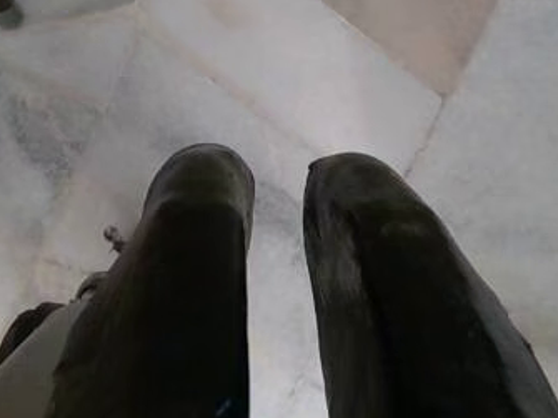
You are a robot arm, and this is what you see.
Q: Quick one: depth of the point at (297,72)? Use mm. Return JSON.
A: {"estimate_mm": 622}
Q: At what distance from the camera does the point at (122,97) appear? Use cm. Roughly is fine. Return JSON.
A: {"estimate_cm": 61}
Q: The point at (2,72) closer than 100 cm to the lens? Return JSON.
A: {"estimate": true}
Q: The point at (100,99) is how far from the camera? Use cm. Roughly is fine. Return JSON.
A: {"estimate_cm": 61}
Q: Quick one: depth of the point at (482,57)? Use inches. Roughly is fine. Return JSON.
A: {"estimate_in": 25}
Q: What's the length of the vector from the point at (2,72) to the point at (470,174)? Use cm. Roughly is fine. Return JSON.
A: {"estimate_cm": 45}
